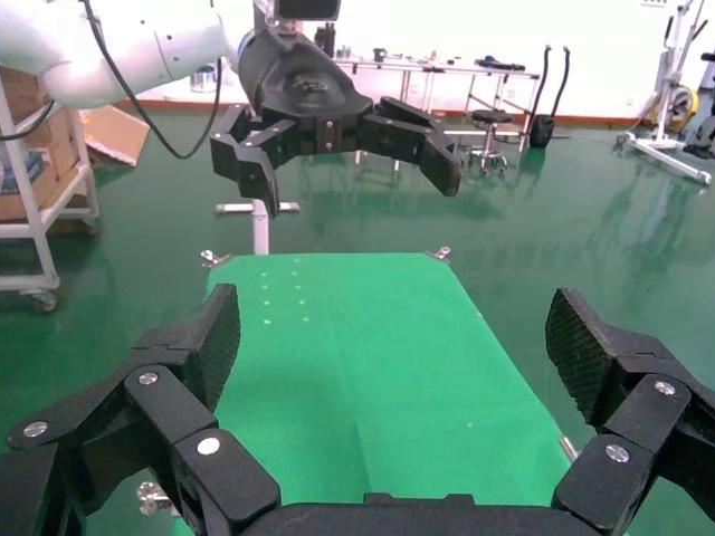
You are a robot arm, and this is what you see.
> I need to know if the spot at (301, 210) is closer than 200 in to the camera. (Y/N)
Y
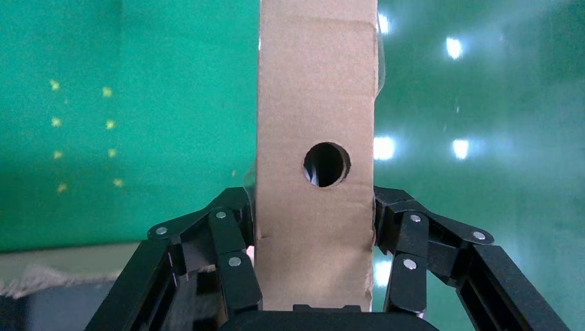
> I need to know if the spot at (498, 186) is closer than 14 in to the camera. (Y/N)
N
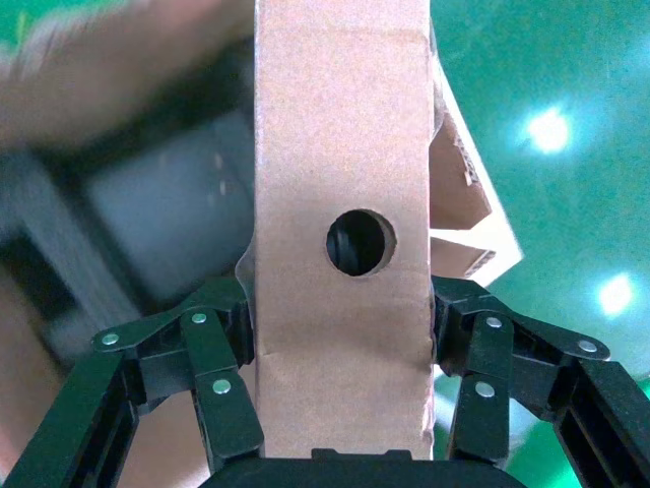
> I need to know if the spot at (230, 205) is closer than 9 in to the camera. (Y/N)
N
